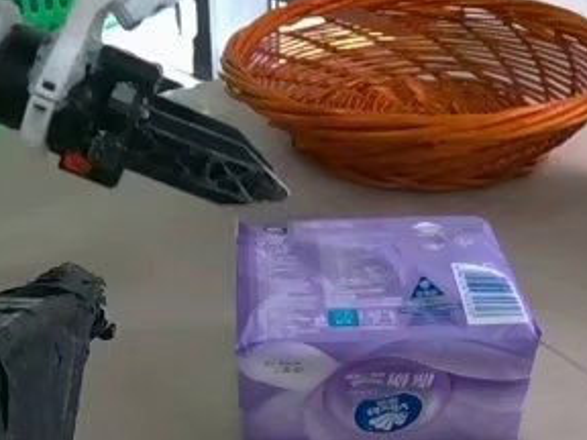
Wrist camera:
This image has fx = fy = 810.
1. What's the as-the-crow-flies distance from point x=365, y=408 to point x=39, y=436 in mm? Use a full sentence.
The 3D distance between point x=365, y=408 and point x=39, y=436 comes to 255 mm.
2. Is point x=100, y=74 more remote from the camera than point x=318, y=88?
Nope.
3. Estimate how far point x=341, y=349 lies from point x=471, y=426 in the physical scene. Report lengths in mm. Use a full sentence.
distance from point x=471, y=426 to point x=341, y=349 is roughly 68 mm
4. Camera distance of point x=39, y=436 in mm? Use a full sentence.
The depth at point x=39, y=436 is 79 mm.
5. Checking: how far is point x=365, y=408 from my camera right now in mm? Use a full sentence.
The distance from the camera to point x=365, y=408 is 321 mm.
6. Point x=471, y=426 — depth in mm? Use a full sentence.
From the viewpoint of this photo, point x=471, y=426 is 326 mm away.
7. Find the distance between point x=341, y=349 and the camera. Report lengths in mm. Use a full sentence.
The camera is separated from point x=341, y=349 by 306 mm.
